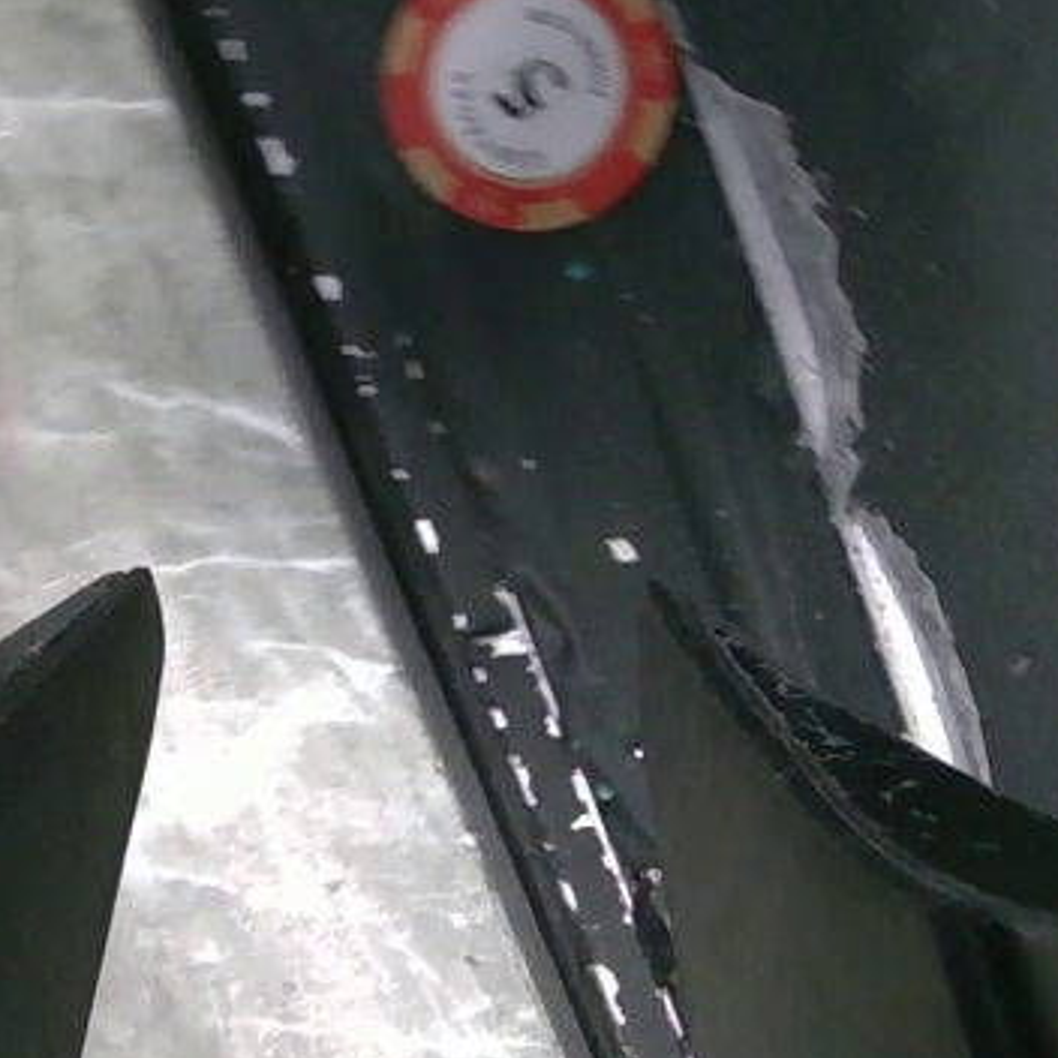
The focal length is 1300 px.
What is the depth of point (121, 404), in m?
0.203
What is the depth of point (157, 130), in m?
0.193
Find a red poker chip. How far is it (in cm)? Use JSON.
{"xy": [527, 52], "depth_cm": 18.2}
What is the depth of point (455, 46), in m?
0.183
